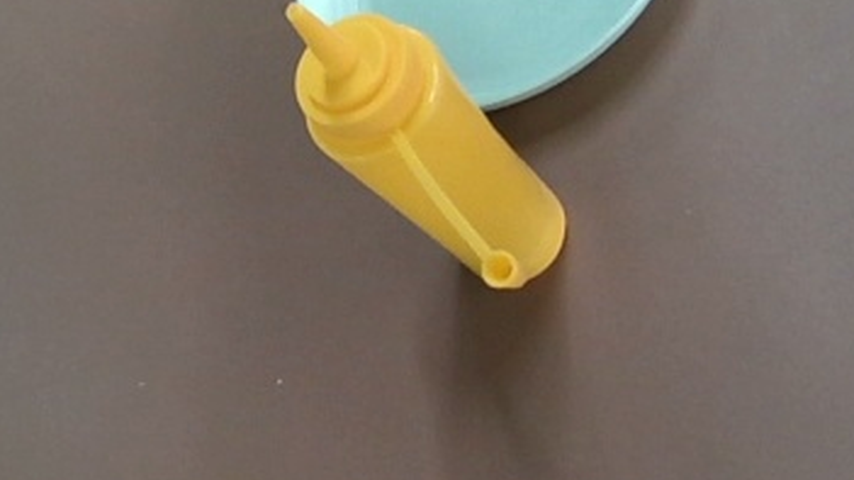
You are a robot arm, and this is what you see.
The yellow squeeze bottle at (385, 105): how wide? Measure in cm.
4.2
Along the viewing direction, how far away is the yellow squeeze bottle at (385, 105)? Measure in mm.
269
